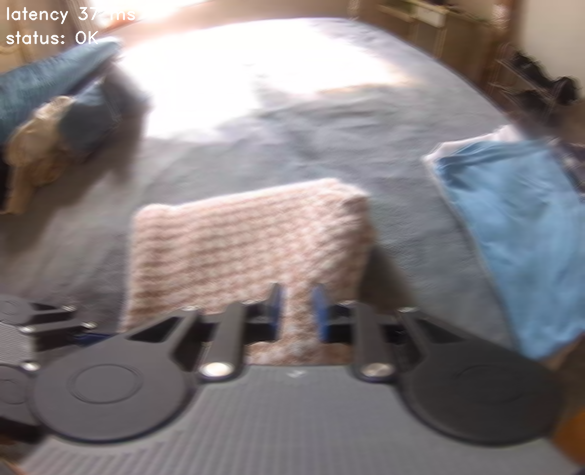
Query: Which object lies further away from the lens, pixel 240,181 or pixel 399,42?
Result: That's pixel 399,42.
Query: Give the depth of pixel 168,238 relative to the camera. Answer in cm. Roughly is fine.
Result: 22 cm from the camera.
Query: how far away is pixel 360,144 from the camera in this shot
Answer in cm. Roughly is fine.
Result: It's about 36 cm away.
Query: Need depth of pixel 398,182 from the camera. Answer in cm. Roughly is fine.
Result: Roughly 31 cm.
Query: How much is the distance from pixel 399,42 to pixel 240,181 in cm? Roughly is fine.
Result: Straight line: 79 cm.
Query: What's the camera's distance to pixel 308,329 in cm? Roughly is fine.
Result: Roughly 17 cm.
